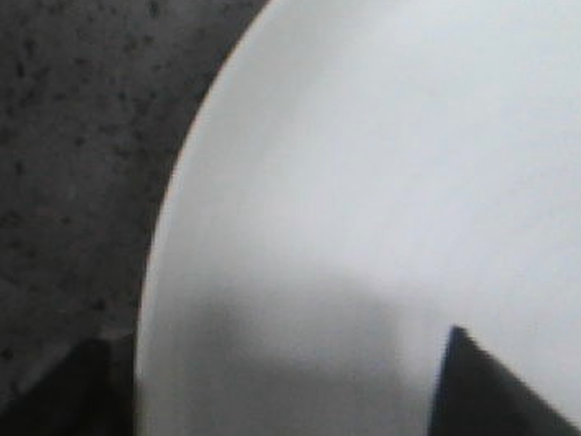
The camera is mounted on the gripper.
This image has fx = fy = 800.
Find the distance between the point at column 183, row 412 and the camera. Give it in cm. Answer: 12.6 centimetres, roughly.
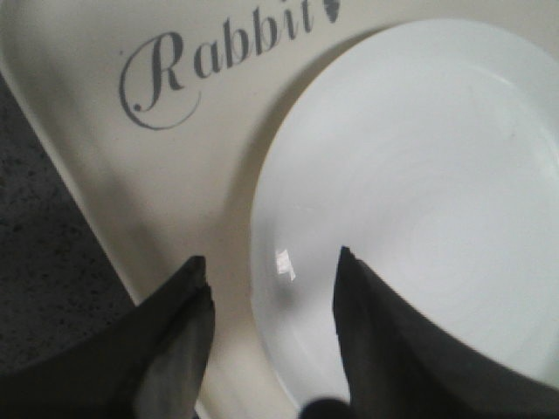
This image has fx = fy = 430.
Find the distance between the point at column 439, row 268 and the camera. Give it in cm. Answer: 19.4 centimetres, roughly.
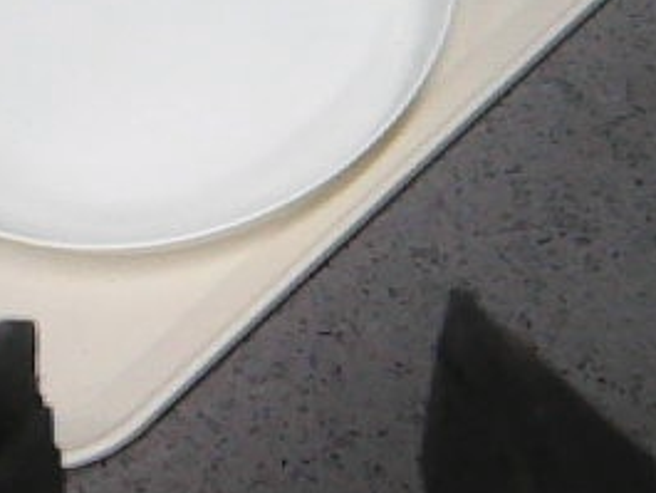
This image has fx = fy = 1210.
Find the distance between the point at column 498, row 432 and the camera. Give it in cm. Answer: 10.4 centimetres, roughly.
